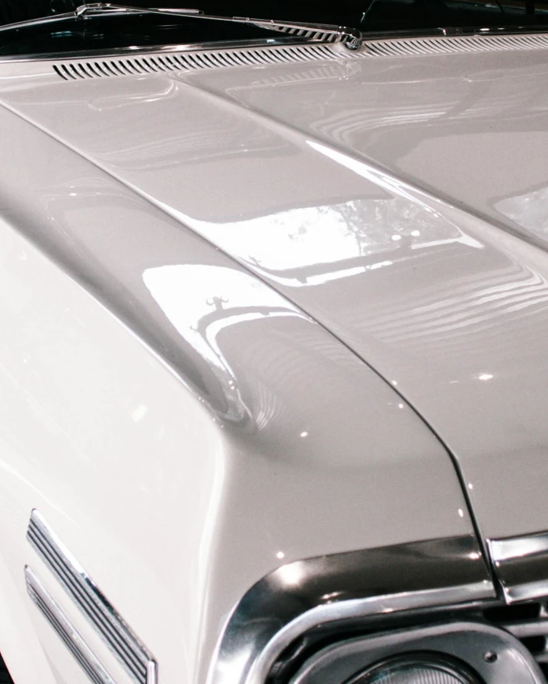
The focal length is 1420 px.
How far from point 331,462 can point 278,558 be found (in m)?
0.09

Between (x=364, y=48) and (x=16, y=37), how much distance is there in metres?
0.55

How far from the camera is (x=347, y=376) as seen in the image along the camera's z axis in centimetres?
111

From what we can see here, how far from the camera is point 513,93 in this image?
207 centimetres

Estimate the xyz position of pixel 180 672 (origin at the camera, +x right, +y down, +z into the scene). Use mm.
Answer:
(-65, 228, 966)

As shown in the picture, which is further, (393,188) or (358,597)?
(393,188)

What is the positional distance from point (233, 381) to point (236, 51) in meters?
1.27

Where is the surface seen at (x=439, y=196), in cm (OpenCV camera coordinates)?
(18, -15, 154)

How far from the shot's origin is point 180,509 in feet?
3.34

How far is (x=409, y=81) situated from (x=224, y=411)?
119 centimetres

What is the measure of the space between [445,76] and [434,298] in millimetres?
1011

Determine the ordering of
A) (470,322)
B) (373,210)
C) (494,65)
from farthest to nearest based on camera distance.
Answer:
1. (494,65)
2. (373,210)
3. (470,322)

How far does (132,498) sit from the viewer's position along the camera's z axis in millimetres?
1074

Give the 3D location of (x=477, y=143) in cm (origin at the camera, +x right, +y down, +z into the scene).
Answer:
(25, -24, 177)

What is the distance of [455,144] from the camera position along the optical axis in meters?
1.77

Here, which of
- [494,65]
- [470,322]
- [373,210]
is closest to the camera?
[470,322]

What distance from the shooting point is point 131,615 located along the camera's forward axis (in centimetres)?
104

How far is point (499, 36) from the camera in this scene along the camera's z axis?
2.48 meters

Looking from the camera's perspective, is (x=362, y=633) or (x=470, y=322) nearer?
(x=362, y=633)

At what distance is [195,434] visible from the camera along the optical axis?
1.05 metres

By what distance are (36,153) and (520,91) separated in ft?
2.41

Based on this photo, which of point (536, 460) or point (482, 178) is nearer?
point (536, 460)

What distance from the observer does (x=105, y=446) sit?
1134 millimetres
